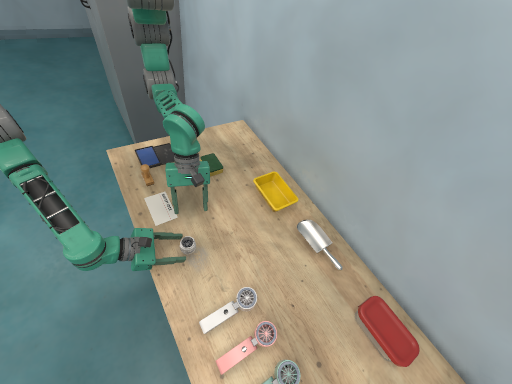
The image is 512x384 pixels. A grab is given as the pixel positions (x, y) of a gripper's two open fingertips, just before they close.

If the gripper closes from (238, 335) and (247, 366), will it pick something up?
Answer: Yes

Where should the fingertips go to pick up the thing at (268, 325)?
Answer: [[241, 337], [251, 358]]

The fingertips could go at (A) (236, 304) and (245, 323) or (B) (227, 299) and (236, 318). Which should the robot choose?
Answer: B

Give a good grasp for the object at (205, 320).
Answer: [[224, 302], [232, 322]]

